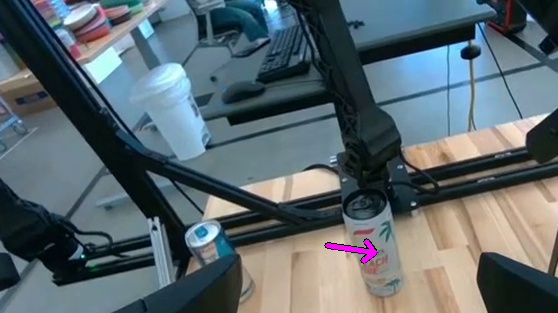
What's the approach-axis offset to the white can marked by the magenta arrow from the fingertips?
30.0 centimeters.

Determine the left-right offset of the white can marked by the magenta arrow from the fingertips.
Right 4.5 centimeters.

